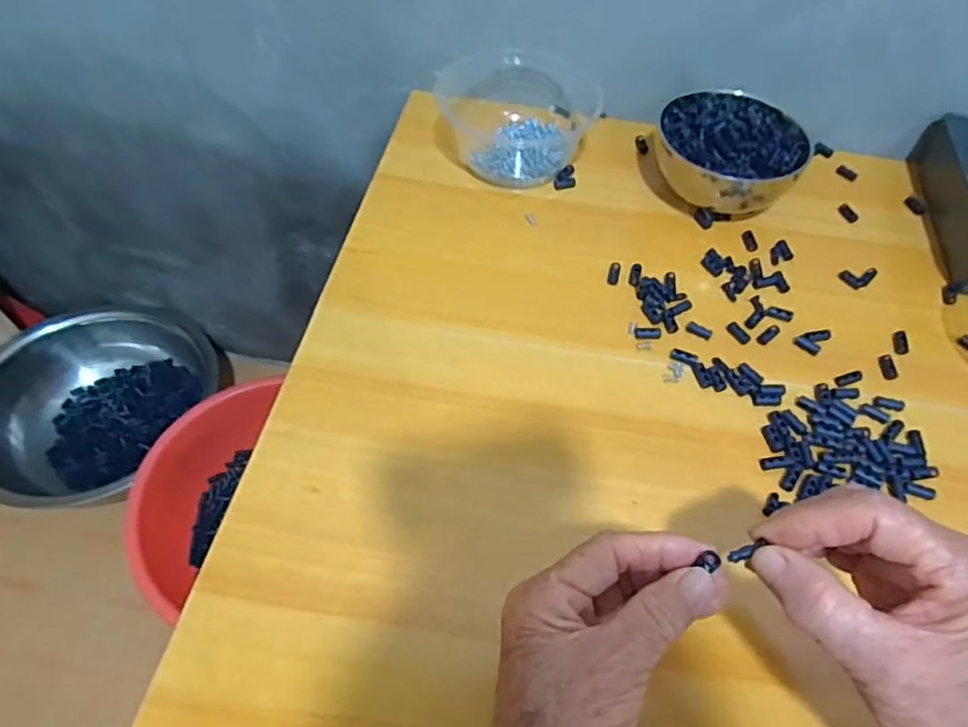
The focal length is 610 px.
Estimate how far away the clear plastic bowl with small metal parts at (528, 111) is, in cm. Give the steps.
Edge pixels: (436, 104), (603, 104)
Real size: about 14.7 cm
Size in pixels = 603 - 436 = 167 px
Depth = focal length * real size / size in pixels = 610 * 14.7 / 167 = 53.7 cm
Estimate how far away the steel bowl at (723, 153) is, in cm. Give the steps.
Edge pixels: (652, 151), (813, 151)
Real size: about 13.8 cm
Size in pixels = 813 - 652 = 161 px
Depth = focal length * real size / size in pixels = 610 * 13.8 / 161 = 52.3 cm
